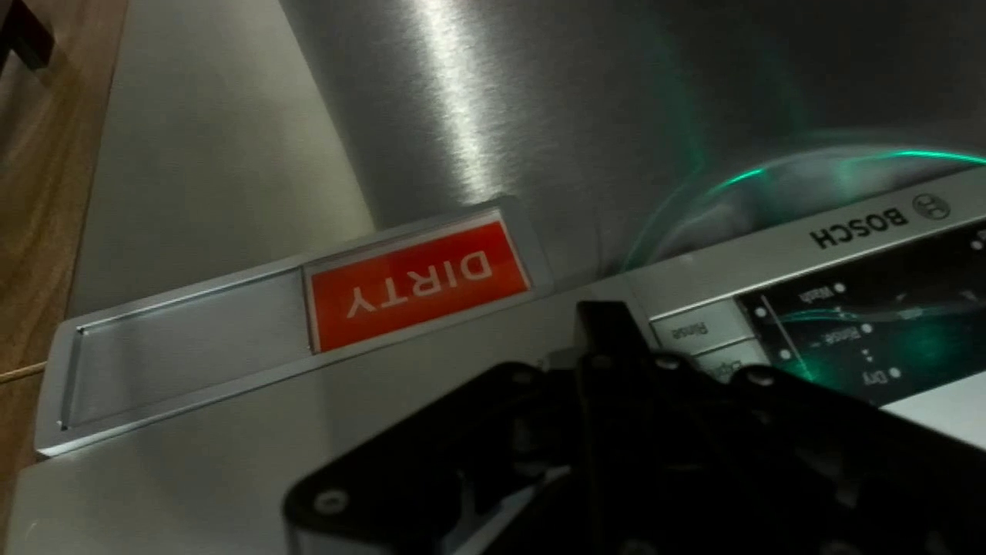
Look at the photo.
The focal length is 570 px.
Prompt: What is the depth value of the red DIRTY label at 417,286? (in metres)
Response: That's 0.205 metres.

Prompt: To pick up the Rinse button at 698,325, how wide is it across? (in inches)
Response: Maybe 0.6 inches.

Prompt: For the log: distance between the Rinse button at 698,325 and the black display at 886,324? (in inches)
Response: Close to 2.3 inches.

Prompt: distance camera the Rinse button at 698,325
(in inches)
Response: It's about 7.0 inches away.

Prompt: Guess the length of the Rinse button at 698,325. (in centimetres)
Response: I make the Rinse button at 698,325 about 2.8 centimetres.

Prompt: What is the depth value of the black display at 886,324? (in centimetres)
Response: 17.8 centimetres from the camera.

